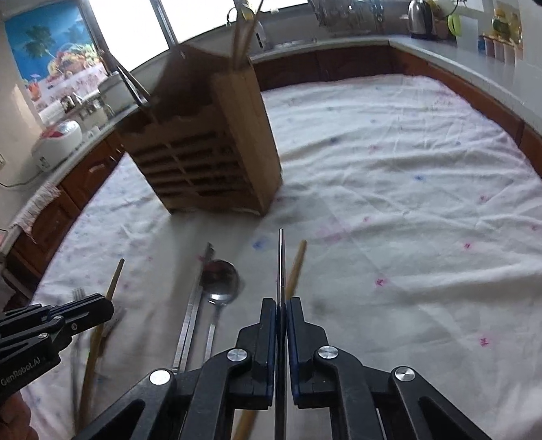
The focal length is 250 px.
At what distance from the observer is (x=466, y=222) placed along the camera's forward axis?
166 mm

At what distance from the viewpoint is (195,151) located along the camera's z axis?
0.699 ft

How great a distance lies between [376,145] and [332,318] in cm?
22.0

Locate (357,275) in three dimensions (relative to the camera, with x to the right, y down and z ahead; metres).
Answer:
(0.062, 0.039, 0.169)

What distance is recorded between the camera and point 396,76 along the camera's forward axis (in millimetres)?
422

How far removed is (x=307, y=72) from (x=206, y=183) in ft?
3.581

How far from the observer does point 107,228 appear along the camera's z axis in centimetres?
33.3

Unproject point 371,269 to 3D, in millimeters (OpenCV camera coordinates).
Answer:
(73, 35, 169)

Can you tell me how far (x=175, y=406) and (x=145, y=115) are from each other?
0.283m

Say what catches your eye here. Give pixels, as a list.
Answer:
- rice cooker (60, 136)
- grey countertop (436, 47)
- kettle (419, 16)
- metal chopstick (281, 262)

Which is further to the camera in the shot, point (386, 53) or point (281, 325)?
point (386, 53)

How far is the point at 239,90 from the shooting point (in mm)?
186

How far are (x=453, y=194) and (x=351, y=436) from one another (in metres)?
0.230

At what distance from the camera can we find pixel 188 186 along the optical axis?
0.252m

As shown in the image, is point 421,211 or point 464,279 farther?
point 421,211

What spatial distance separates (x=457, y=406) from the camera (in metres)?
0.080

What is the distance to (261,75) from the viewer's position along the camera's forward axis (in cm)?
110.0

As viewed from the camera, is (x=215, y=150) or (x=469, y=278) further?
(x=215, y=150)
